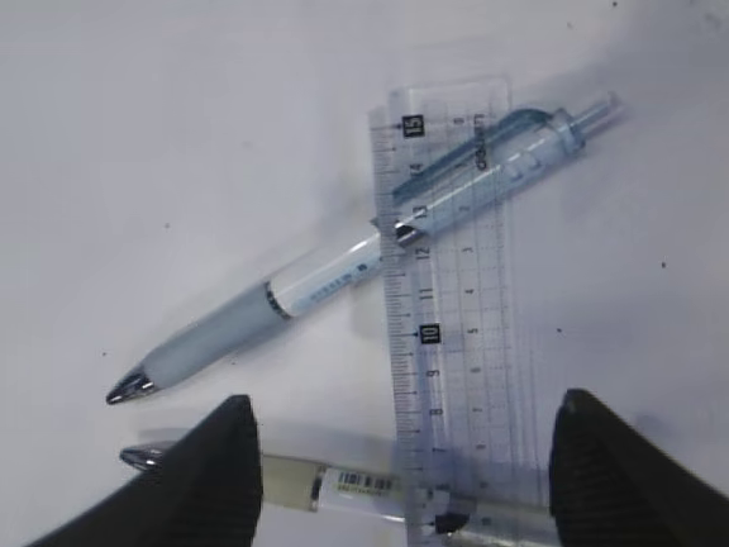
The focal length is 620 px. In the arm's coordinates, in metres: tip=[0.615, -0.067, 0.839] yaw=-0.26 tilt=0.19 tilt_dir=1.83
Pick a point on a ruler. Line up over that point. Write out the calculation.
Ruler: pixel (448, 294)
Where the gripper would land: (414, 333)
Error right in the image ≈ 0.009 m
Error up in the image ≈ 0.011 m
Image right, in the arm's axes = (cos(yaw), sin(yaw)) = (cos(-0.26), sin(-0.26)) = (0.966, -0.257)
Image up, in the arm's axes = (-sin(yaw), cos(yaw)) = (0.257, 0.966)
Move = error right × image right + error up × image up = 0.009 × (0.966, -0.257) + 0.011 × (0.257, 0.966) = (0.012, 0.008) m
Target = tip + move = (0.615, -0.067) + (0.012, 0.008) = (0.627, -0.059) m
Length of the move = √(0.012² + 0.008²) = 0.014 m
Lined up before the move (within 0.02 m)? 0.014 < 0.02, so yes
